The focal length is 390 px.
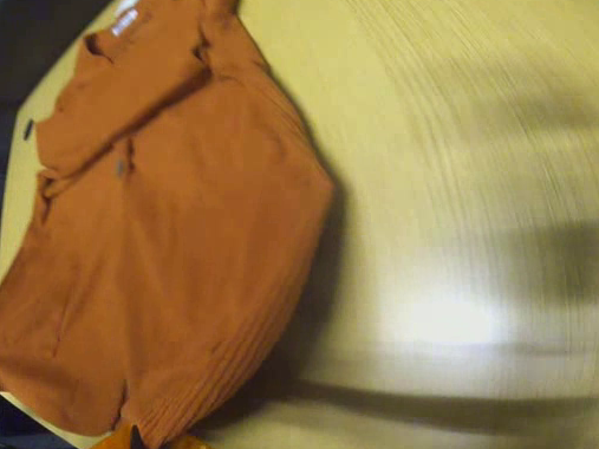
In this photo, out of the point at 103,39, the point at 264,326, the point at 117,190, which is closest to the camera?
the point at 264,326

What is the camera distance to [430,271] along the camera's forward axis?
19.2 cm

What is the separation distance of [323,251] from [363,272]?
1.20 inches

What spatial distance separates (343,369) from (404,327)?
0.147ft

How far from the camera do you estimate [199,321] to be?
0.241 m

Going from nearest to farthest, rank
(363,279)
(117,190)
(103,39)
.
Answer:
(363,279) → (117,190) → (103,39)

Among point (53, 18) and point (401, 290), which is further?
point (53, 18)

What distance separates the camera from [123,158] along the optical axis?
1.141 feet

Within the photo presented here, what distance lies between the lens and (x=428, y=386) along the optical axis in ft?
0.575

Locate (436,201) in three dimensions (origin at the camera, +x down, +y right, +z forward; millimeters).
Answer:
(-15, 76, 198)

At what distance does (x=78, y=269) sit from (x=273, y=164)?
27.9 cm

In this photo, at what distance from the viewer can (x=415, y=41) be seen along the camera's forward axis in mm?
215

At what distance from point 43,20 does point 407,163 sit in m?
0.653

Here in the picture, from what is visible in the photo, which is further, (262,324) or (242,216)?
(242,216)

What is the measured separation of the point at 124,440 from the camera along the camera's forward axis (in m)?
0.104

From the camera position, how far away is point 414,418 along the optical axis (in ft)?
0.568

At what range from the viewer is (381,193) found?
21.7cm

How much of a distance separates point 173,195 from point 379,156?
16.9cm

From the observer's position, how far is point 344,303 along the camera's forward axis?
0.702 feet

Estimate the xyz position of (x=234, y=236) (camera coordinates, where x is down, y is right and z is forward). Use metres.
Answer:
(0.009, -0.043, 0.247)

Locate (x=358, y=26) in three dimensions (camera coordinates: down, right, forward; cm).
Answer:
(-15.8, 5.8, 24.0)

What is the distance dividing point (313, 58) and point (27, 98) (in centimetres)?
78.7

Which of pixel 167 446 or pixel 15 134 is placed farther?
pixel 15 134
